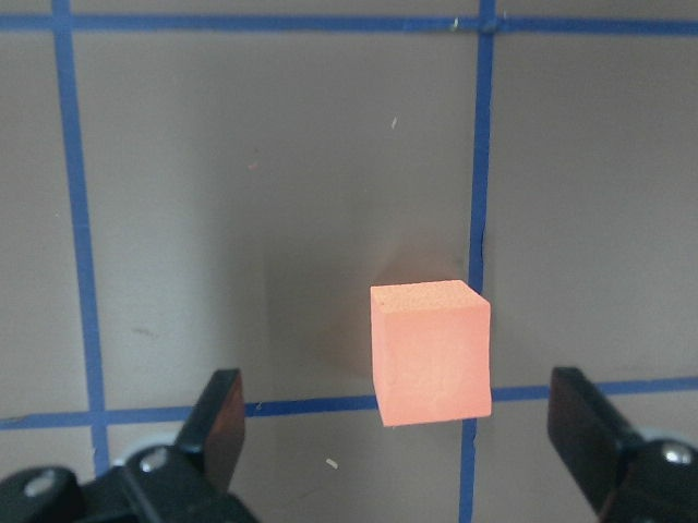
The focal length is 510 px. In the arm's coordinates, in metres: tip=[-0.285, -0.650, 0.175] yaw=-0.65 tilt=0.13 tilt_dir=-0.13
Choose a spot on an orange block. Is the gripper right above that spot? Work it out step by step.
Orange block: at (430, 327)
Going straight down, the gripper lands at: (350, 281)
Error right in the picture ~ 0.041 m
Error up in the picture ~ -0.017 m
Picture right, in the arm's axes = (cos(yaw), sin(yaw)) = (cos(-0.65), sin(-0.65)) = (0.796, -0.605)
Picture up, in the arm's axes = (-sin(yaw), cos(yaw)) = (0.605, 0.796)
Move = error right * picture right + error up * picture up = 0.041 * (0.796, -0.605) + (-0.017) * (0.605, 0.796) = (0.022, -0.038) m
Target = tip + move = (-0.285, -0.650) + (0.022, -0.038) = (-0.263, -0.688) m
Length of the move = sqrt(0.022**2 + (-0.038)**2) = 0.044 m
Lined up (within 0.02 m)? 0.044 >= 0.02, so no
